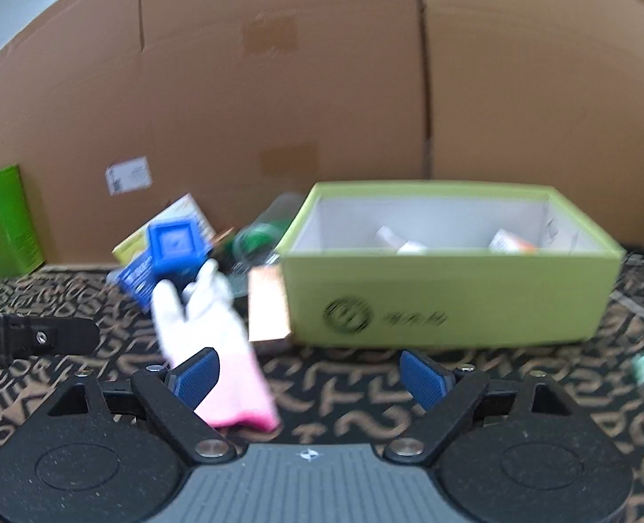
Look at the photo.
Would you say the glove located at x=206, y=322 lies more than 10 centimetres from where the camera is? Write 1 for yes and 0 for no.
1
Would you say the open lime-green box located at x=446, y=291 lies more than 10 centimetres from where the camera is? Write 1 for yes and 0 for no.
1
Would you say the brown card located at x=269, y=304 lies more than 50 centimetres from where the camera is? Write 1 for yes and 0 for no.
0
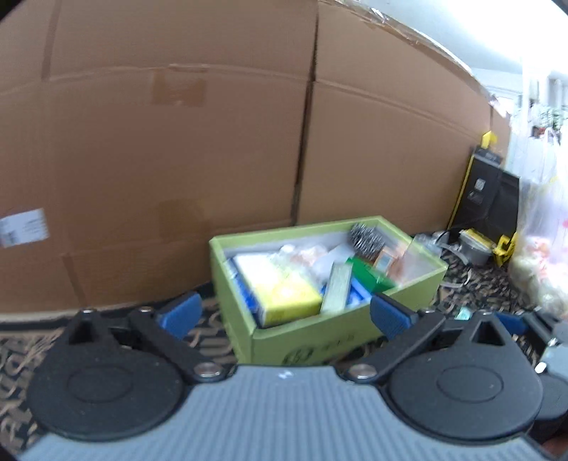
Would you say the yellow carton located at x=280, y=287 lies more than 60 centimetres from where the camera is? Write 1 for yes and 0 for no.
0
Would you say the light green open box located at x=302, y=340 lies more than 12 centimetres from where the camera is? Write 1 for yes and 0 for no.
1
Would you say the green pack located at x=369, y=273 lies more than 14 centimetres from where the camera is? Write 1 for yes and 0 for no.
1
